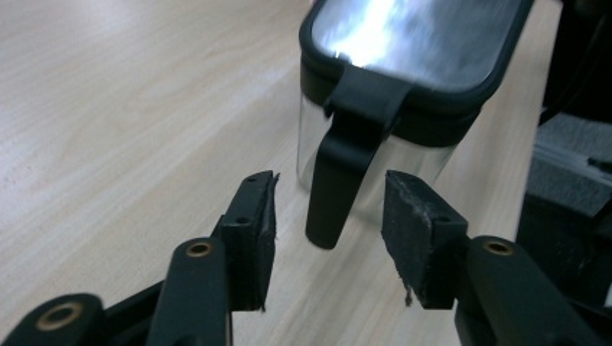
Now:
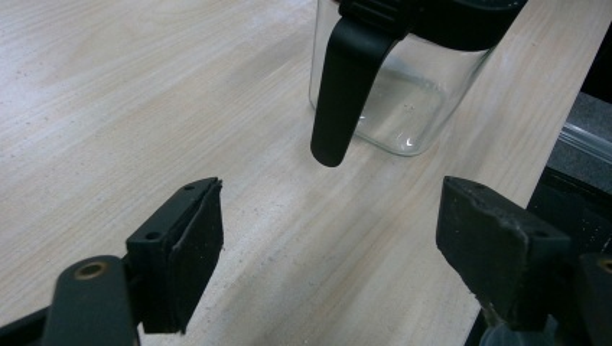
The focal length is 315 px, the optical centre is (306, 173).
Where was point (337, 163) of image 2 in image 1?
[333, 246]
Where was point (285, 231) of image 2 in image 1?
[293, 318]
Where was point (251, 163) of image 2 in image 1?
hidden
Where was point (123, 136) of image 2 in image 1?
[121, 237]
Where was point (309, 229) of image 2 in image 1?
[316, 313]
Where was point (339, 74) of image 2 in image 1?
[333, 180]
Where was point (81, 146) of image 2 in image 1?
[80, 253]
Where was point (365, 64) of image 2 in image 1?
[356, 173]
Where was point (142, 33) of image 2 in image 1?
[128, 124]
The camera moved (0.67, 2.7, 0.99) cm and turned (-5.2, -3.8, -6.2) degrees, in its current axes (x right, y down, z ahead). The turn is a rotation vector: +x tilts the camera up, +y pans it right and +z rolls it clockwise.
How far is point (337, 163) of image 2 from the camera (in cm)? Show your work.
In image 1: (333, 246)
Lens distortion: small
Corrected for the turn = (333, 246) rotated by (5.2, 3.8, 6.2) degrees = (347, 220)
Disparity in y = 220 − 163 = 57 px
Pixels from centre = 220 − 173 = 47 px
Depth = (focal length × move down − pixels from centre × move ahead) ÷ disparity = (315 × 2.7 − 47 × 0.99) ÷ 57 = (850.5 − 46.53) ÷ 57 = 803.97 ÷ 57 = 14.1 cm
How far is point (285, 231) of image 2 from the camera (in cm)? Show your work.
In image 1: (293, 318)
Lens distortion: small
Corrected for the turn = (293, 318) rotated by (5.2, 3.8, 6.2) degrees = (300, 283)
Disparity in y = 283 − 231 = 52 px
Pixels from centre = 283 − 173 = 110 px
Depth = (focal length × move down − pixels from centre × move ahead) ÷ disparity = (315 × 2.7 − 110 × 0.99) ÷ 52 = (850.5 − 108.9) ÷ 52 = 741.6 ÷ 52 = 14.3 cm
